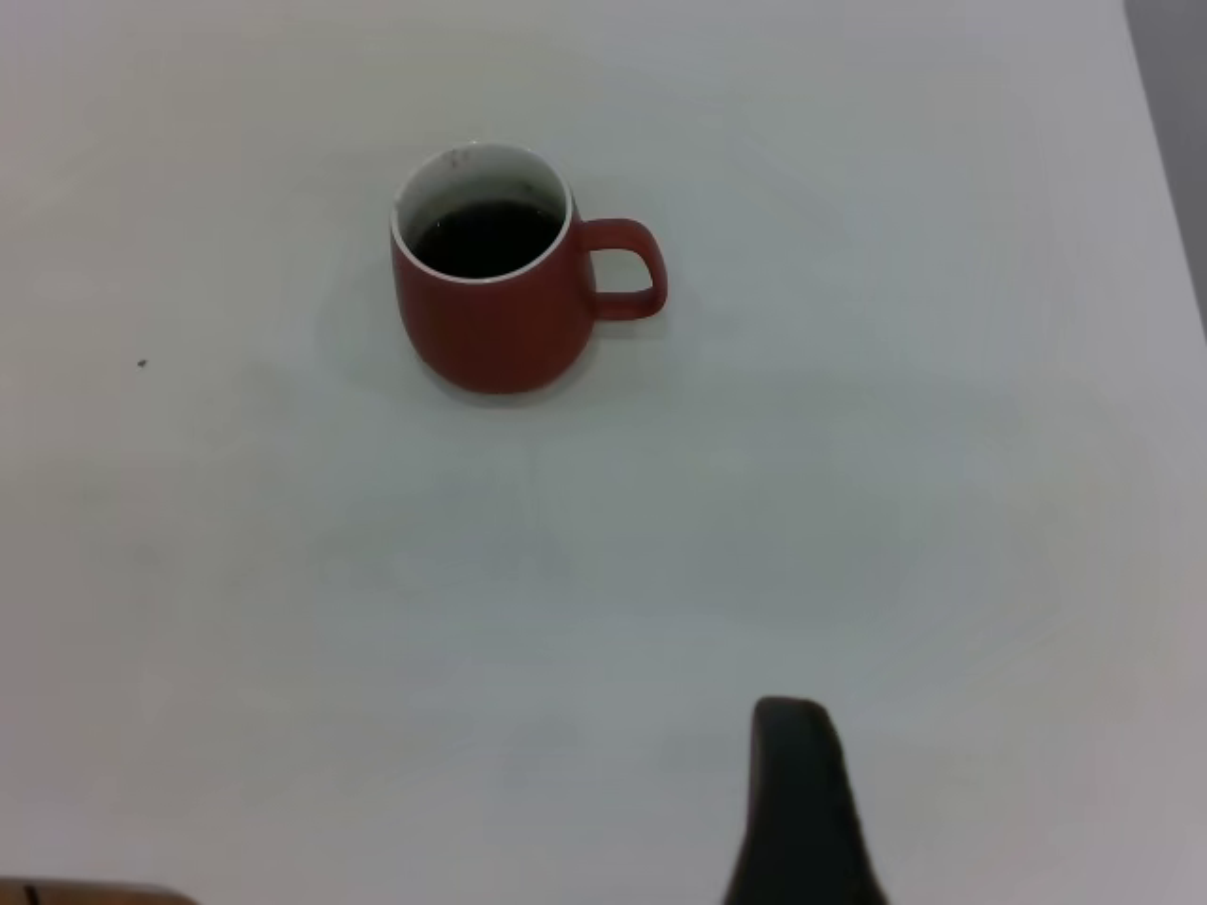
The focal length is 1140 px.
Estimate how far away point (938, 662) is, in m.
0.499
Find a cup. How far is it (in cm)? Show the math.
Pixel: (496, 334)
Edges: (443, 152), (575, 357)
Span in pixels = √((575 - 443)² + (357 - 152)²) = 244 px
Physical span ≈ 11.3 cm
Depth = focal length · physical span / span in pixels = 1140 · 11.3 / 244 = 52.8 cm
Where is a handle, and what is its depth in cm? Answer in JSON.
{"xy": [600, 234], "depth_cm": 53.0}
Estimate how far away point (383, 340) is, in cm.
58.6
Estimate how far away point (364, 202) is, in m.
0.631
